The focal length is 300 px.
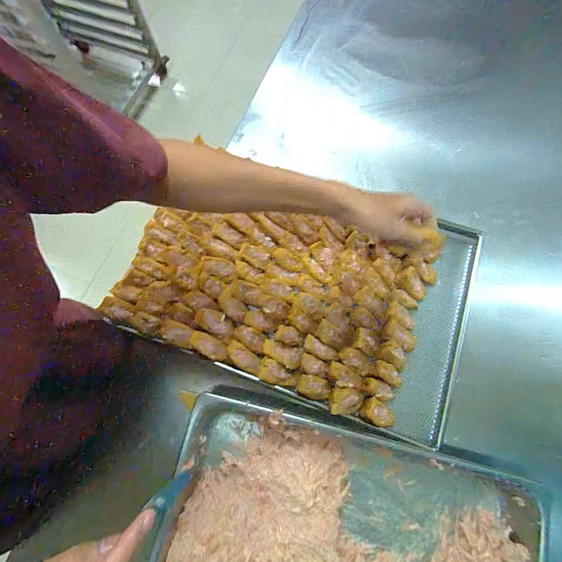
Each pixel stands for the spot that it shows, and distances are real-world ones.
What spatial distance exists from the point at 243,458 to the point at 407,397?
12.00 inches

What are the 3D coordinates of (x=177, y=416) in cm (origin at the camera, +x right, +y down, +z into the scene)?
(-18.1, 23.7, 53.1)

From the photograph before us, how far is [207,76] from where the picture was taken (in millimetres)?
474

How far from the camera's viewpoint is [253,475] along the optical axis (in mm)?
487

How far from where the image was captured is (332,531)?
45.5 cm

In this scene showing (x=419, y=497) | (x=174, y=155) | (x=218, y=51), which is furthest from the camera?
(x=419, y=497)

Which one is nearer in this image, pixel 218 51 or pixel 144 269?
pixel 218 51

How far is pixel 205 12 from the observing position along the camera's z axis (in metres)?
0.37

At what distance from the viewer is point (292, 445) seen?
497 mm

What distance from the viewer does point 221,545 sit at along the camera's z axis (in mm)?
450

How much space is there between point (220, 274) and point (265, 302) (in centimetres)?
10.9

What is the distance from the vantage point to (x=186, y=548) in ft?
1.47

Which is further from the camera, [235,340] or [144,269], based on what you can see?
[144,269]

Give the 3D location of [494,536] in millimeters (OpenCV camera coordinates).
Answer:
(316, 378, 450)

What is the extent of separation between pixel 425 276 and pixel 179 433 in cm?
52.9

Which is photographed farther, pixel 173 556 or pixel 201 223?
pixel 201 223

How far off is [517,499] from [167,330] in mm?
611

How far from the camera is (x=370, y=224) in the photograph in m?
0.38

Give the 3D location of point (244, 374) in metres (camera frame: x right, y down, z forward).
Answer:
(-0.063, 0.161, 0.520)

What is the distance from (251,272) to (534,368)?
57.0 cm

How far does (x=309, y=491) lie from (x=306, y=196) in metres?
0.44

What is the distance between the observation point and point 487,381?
0.61m

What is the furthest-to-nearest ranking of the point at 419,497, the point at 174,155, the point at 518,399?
the point at 518,399 → the point at 419,497 → the point at 174,155
